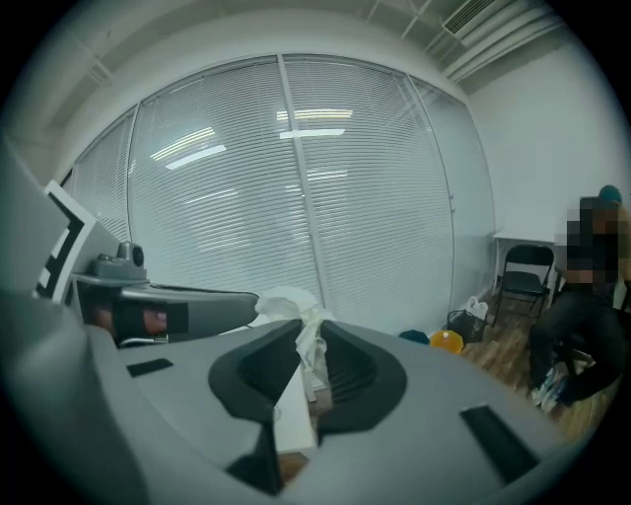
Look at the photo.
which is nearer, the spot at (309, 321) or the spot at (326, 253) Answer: the spot at (309, 321)
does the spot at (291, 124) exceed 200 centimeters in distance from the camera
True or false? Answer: false
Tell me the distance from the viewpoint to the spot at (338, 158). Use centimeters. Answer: 68.4 centimeters
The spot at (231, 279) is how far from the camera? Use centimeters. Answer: 67.5 centimeters
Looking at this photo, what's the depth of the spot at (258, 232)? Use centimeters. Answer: 67.5 centimeters
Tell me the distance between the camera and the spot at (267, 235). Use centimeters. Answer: 68.5 centimeters
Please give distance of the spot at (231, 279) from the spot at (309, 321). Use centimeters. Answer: 70.9 centimeters
